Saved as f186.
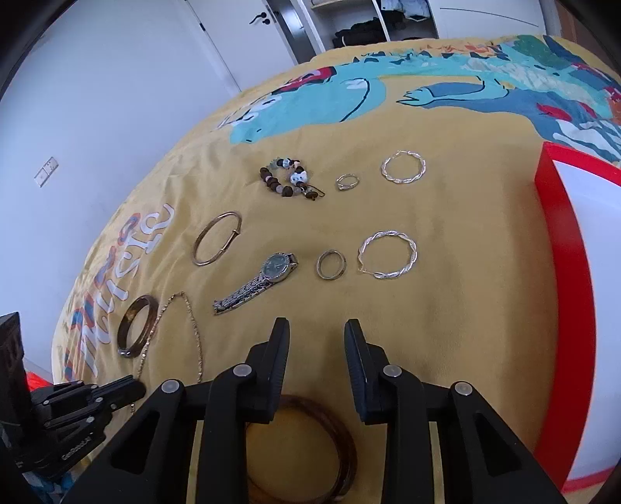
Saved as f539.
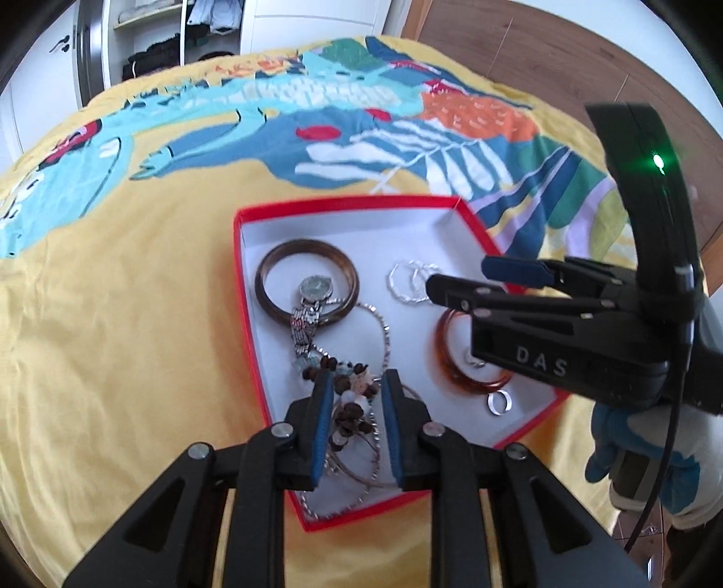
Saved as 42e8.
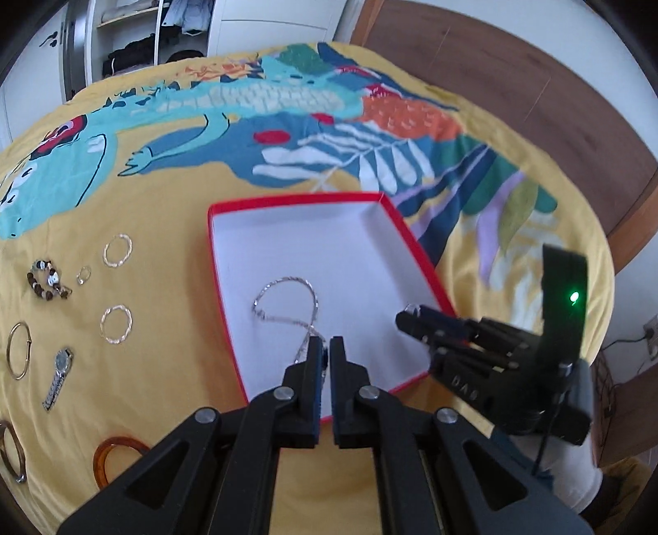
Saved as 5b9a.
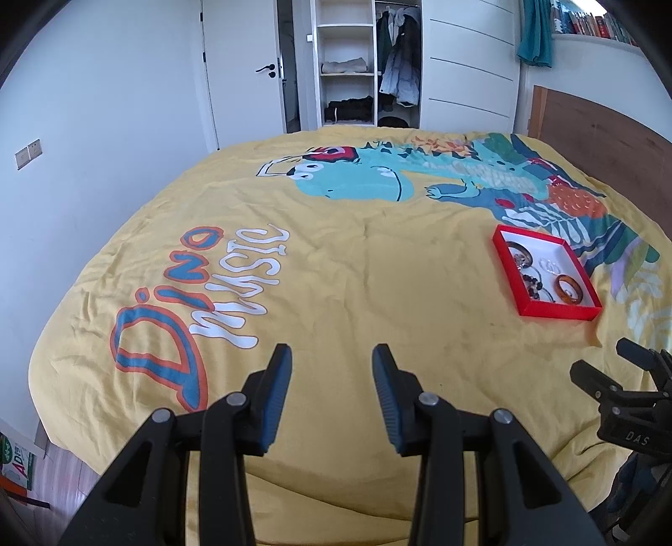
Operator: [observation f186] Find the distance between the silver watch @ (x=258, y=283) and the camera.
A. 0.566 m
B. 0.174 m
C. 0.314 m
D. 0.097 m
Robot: B
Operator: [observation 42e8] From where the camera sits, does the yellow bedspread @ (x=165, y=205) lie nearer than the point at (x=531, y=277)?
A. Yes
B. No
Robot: A
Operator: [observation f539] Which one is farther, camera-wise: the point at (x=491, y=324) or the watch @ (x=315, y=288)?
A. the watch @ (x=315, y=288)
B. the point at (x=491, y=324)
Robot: A
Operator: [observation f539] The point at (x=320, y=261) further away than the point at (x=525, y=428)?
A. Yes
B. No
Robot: A
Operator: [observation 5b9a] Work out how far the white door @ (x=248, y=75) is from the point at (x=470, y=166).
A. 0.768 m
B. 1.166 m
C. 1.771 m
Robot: C
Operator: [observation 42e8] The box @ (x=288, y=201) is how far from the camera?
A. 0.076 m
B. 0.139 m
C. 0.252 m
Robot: C
